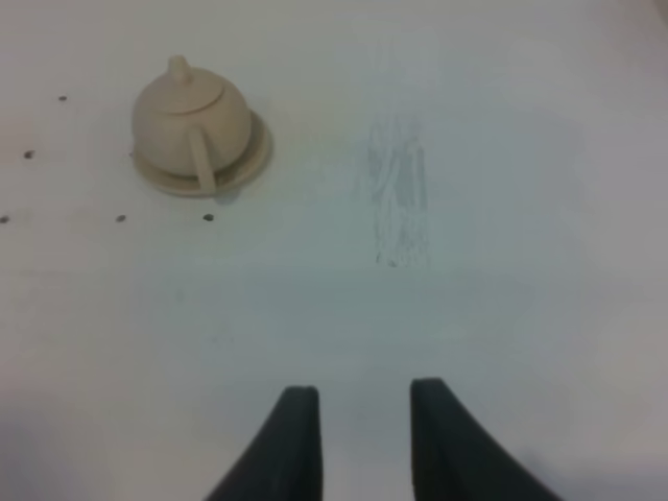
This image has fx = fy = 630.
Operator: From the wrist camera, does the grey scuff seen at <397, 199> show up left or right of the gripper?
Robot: Right.
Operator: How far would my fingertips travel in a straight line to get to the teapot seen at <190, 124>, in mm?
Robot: Approximately 362 millimetres.
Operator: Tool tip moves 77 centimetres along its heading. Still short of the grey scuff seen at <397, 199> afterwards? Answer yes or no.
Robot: No.
